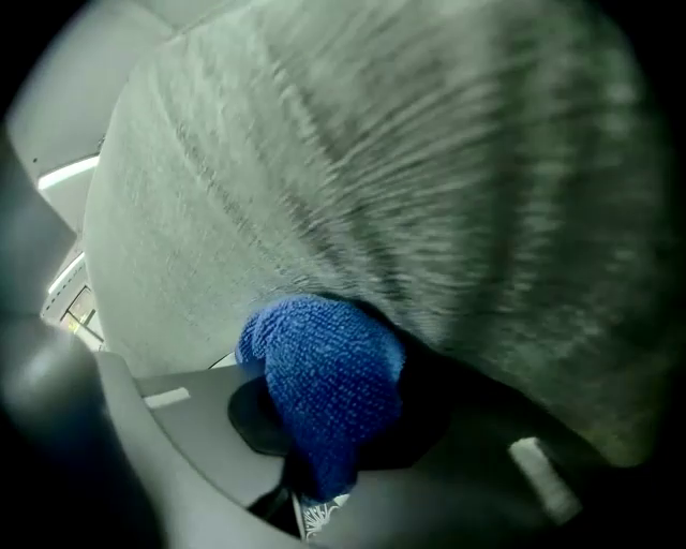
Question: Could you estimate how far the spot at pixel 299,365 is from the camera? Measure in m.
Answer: 0.064 metres

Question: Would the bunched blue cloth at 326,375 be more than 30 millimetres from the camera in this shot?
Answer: Yes

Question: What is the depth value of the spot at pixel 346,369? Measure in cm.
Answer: 6.0 centimetres

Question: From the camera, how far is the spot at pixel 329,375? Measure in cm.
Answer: 6.0 centimetres

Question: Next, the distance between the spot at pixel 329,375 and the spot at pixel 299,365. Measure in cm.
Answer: 1.4 centimetres

